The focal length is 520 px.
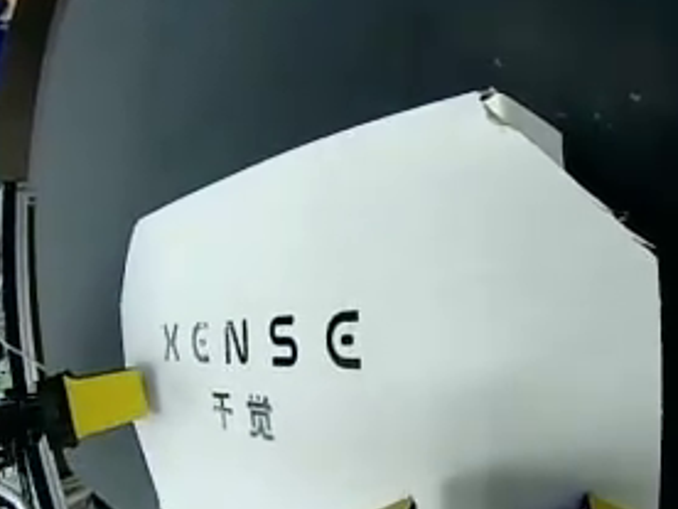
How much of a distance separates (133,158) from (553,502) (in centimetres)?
34.8

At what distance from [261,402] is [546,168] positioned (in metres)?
0.12

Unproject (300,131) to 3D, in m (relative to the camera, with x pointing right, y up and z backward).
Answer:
(-0.018, 0.051, -0.215)

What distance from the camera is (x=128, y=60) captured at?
0.39 meters

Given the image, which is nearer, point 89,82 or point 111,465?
point 111,465

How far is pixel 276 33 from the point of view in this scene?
23.5 centimetres

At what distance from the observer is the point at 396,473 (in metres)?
0.13

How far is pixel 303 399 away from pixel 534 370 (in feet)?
0.24

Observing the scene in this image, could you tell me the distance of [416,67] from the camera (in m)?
0.17

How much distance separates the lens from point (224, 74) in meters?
0.27

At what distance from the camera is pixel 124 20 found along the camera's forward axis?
0.42 meters

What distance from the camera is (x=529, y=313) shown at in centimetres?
10.3

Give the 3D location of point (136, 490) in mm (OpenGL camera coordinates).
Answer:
(-180, -179, -375)

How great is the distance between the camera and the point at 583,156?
0.424 ft

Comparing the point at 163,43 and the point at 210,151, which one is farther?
the point at 163,43

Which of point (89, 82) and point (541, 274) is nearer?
point (541, 274)

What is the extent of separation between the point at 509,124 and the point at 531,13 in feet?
0.20

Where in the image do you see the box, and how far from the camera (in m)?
(428, 298), 0.121 m
